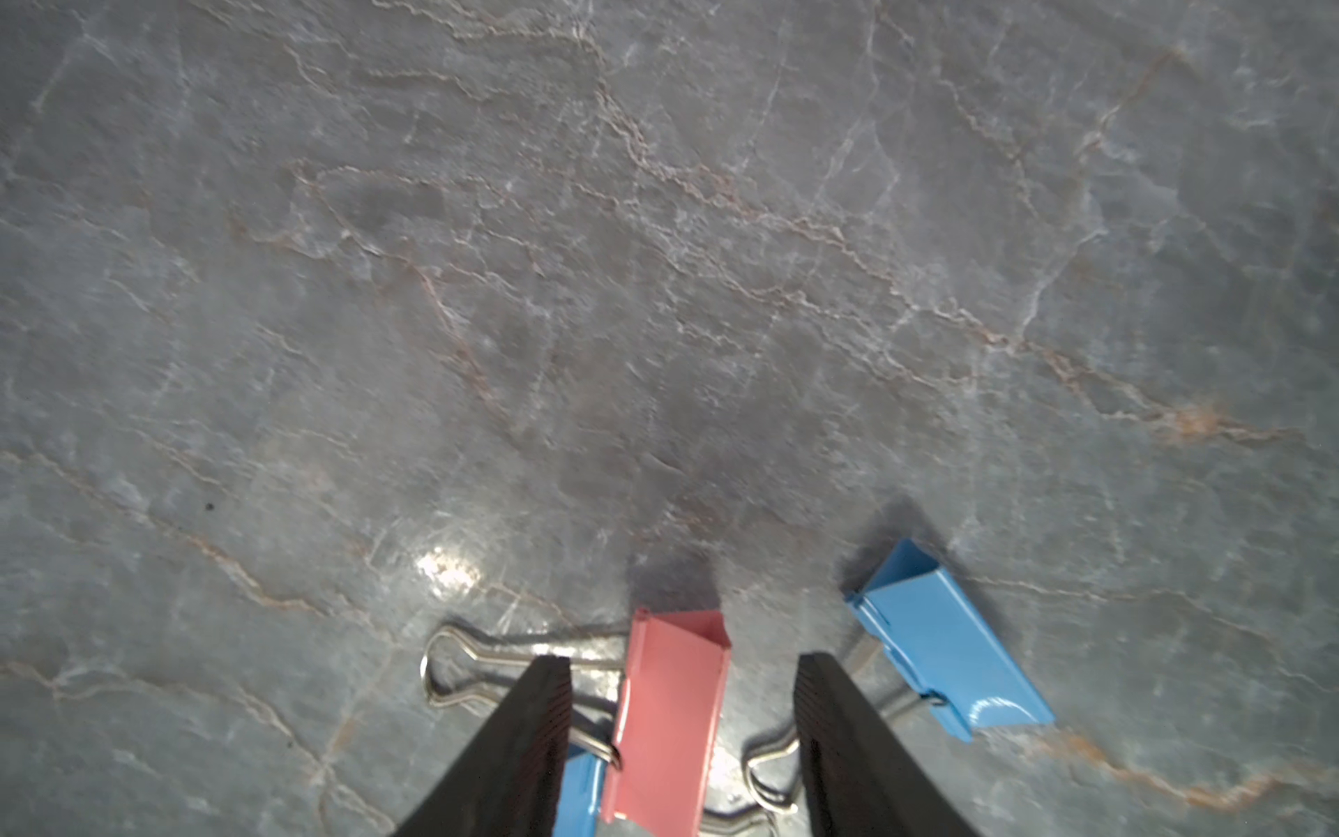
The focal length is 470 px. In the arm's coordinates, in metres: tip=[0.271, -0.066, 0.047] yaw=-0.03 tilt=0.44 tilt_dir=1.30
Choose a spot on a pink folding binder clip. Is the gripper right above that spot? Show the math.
Pink folding binder clip: pixel (676, 643)
Where the gripper would land: (663, 618)
Offset right in the image ≈ 0.002 m
Offset up in the image ≈ -0.005 m
Image right, in the arm's axes = (cos(yaw), sin(yaw)) = (cos(-0.03), sin(-0.03)) = (1.000, -0.030)
Image up, in the arm's axes = (-sin(yaw), cos(yaw)) = (0.030, 1.000)
Move = offset right · image right + offset up · image up = 0.002 · (1.000, -0.030) + (-0.005) · (0.030, 1.000) = (0.002, -0.005) m
Goal = tip + move = (0.271, -0.066) + (0.002, -0.005) = (0.273, -0.071) m
Length of the move = √(0.002² + (-0.005)²) = 0.005 m
Lined up (within 0.02 m)? 0.005 < 0.02, so yes
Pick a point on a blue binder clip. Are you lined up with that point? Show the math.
Blue binder clip: pixel (950, 658)
Where the gripper would land: (663, 618)
Offset right in the image ≈ 0.076 m
Offset up in the image ≈ -0.013 m
Image right, in the arm's axes = (cos(yaw), sin(yaw)) = (cos(-0.03), sin(-0.03)) = (1.000, -0.030)
Image up, in the arm's axes = (-sin(yaw), cos(yaw)) = (0.030, 1.000)
Move = offset right · image right + offset up · image up = 0.076 · (1.000, -0.030) + (-0.013) · (0.030, 1.000) = (0.076, -0.015) m
Goal = tip + move = (0.271, -0.066) + (0.076, -0.015) = (0.347, -0.081) m
Length of the move = √(0.076² + (-0.015)²) = 0.077 m
Lined up (within 0.02 m)? 0.077 ≥ 0.02, so no
